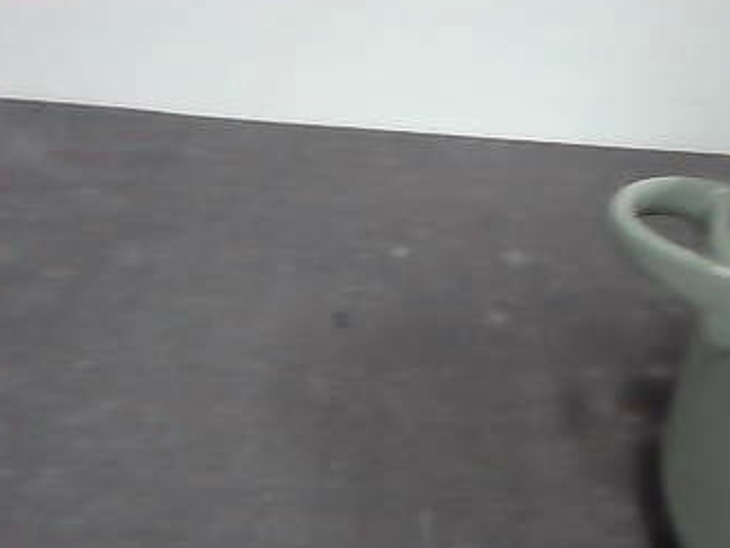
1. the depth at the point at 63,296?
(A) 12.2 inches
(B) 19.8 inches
B
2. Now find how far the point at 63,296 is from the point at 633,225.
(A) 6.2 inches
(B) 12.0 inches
B
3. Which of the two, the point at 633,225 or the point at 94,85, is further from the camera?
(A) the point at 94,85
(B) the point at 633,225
A
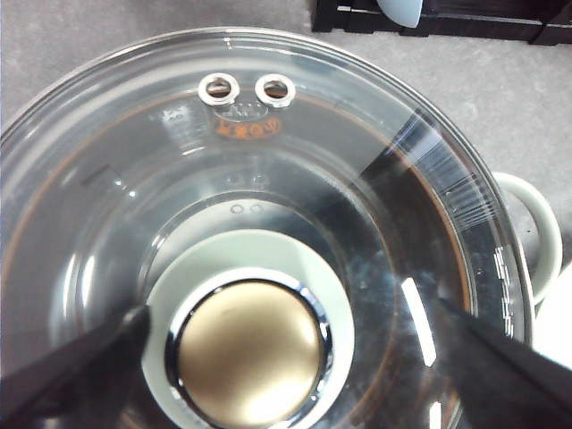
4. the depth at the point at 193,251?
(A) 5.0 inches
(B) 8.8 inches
A
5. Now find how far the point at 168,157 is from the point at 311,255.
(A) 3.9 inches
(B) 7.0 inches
A
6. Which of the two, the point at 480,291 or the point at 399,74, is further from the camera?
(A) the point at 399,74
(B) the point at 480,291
A
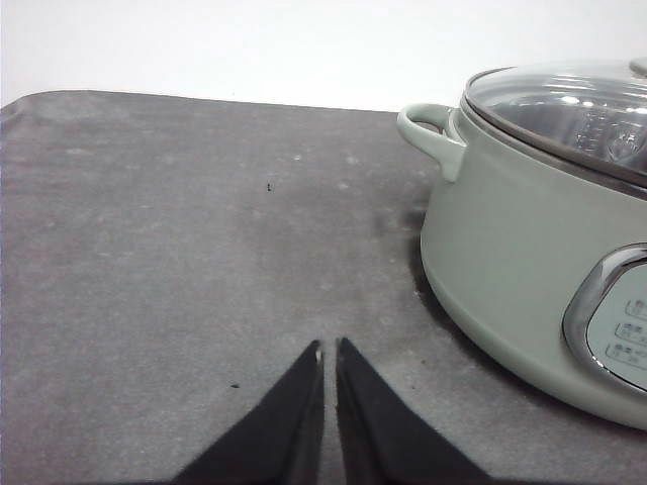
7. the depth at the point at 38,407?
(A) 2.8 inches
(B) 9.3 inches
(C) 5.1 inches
B
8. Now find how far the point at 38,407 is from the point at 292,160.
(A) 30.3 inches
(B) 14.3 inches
B
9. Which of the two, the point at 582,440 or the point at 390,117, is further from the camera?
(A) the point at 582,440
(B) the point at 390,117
B
